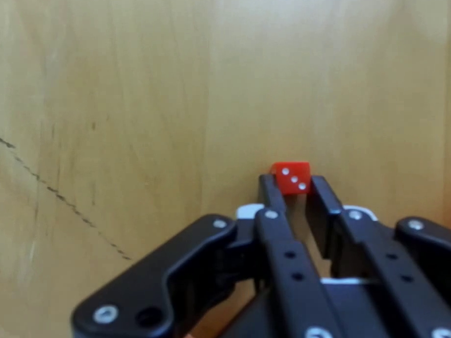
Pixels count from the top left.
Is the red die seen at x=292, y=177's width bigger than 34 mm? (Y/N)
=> N
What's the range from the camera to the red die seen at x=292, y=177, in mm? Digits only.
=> 167
